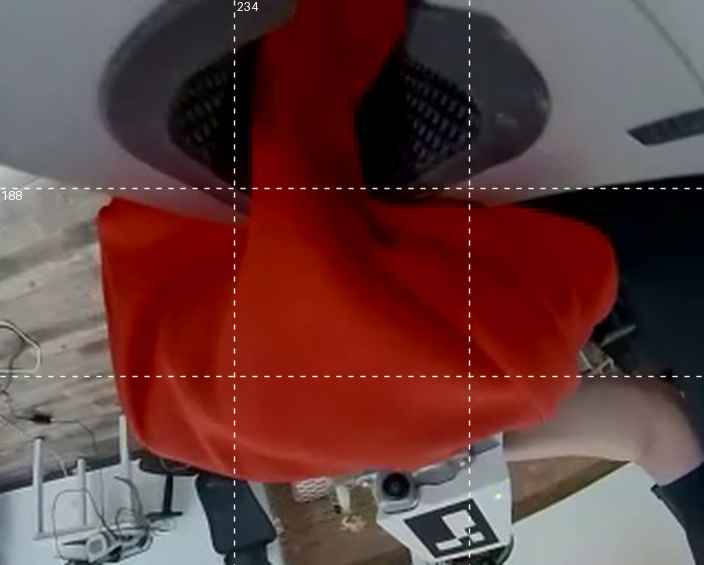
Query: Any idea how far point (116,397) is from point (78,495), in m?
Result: 1.18
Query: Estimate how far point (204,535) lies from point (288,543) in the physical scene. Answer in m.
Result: 0.61
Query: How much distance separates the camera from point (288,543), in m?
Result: 1.82
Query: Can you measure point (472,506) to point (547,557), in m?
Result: 2.75
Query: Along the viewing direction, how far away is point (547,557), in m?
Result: 1.75
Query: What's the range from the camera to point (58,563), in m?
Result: 1.29
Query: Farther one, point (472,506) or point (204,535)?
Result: point (204,535)
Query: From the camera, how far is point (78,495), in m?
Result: 1.74
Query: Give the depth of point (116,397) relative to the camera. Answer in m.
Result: 1.65
